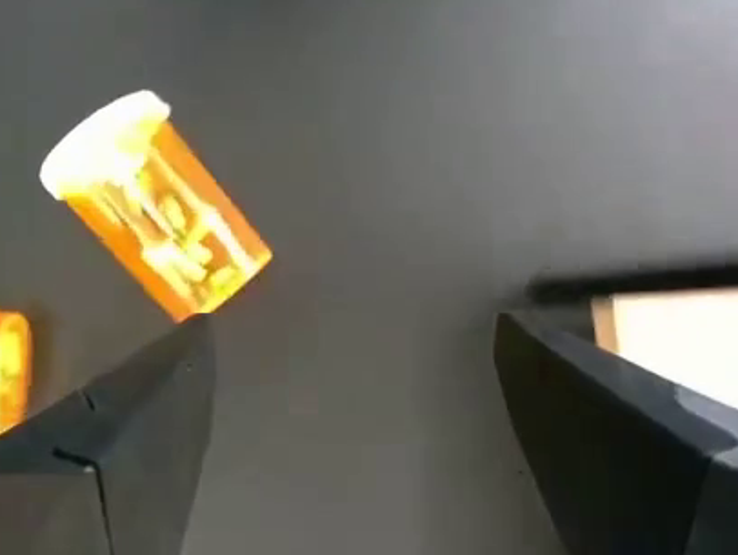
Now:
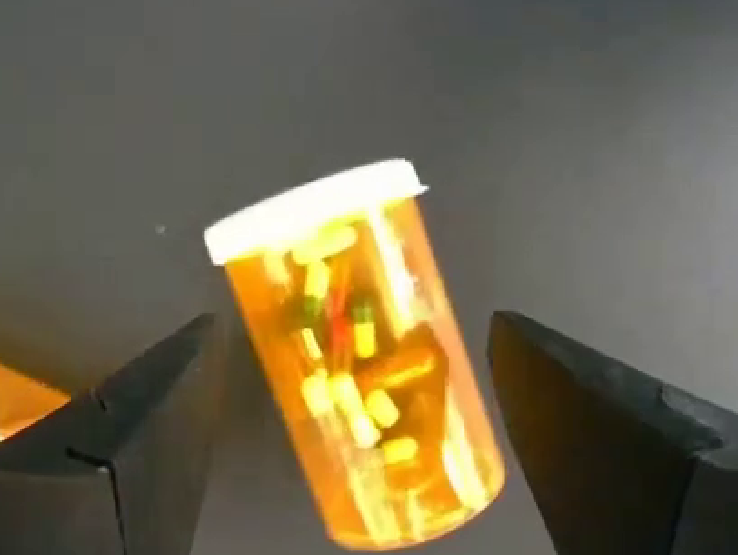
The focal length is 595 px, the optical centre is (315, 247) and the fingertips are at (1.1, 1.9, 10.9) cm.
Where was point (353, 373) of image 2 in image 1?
[174, 240]
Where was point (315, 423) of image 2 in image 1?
[161, 278]
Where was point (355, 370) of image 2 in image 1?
[175, 237]
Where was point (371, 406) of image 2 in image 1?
[192, 254]
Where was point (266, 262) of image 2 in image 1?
[93, 191]
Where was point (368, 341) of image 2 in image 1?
[178, 218]
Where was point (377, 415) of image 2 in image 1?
[198, 258]
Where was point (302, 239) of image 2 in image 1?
[112, 168]
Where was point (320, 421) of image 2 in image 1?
[164, 275]
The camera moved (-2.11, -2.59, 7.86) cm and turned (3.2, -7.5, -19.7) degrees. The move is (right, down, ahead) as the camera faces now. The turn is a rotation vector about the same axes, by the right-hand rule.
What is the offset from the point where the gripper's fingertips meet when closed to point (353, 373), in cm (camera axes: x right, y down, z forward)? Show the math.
Match in image 1: (174, 240)
Lens distortion: small
With the camera's turn undone = (174, 240) rotated by (-3.2, 7.5, 19.7) degrees = (258, 239)
Shift in y = 239 - 373 = -134 px
Pixels from centre = 239 - 247 = -8 px
Depth = (focal length × move down - pixels from centre × move ahead) / shift = (595 × (-2.59) - (-8) × 7.86) / (-134) = (-1541.05 - (-62.88)) / (-134) = -1478.17 / (-134) = 11.0 cm
Right of the camera = (x - centre x) × depth / focal length = (353 - 315) × 11.0 / 595 = 0.7 cm
Down from the camera = (y - centre y) × depth / focal length = (373 - 247) × 11.0 / 595 = 2.3 cm
From the fingertips = (right, down, depth) - fingertips = (0.7, 2.3, 11.0) - (1.1, 1.9, 10.9) = (-0.4, 0.4, 0.1) cm
Between the fingers? yes
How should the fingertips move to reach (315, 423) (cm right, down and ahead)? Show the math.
Match in image 1: (161, 278)
Lens distortion: small
With the camera's turn undone = (161, 278) rotated by (-3.2, 7.5, 19.7) degrees = (233, 270)
Shift in y = 270 - 423 = -153 px
Pixels from centre = 270 - 247 = 23 px
Depth = (focal length × move down - pixels from centre × move ahead) / shift = (595 × (-2.59) - 23 × 7.86) / (-153) = (-1541.05 - 180.78) / (-153) = -1721.83 / (-153) = 11.3 cm
Right of the camera = (x - centre x) × depth / focal length = (315 - 315) × 11.3 / 595 = 0.0 cm
Down from the camera = (y - centre y) × depth / focal length = (423 - 247) × 11.3 / 595 = 3.3 cm
From the fingertips = (right, down, depth) - fingertips = (0.0, 3.3, 11.3) - (1.1, 1.9, 10.9) = (-1.1, 1.4, 0.4) cm
Between the fingers? maybe
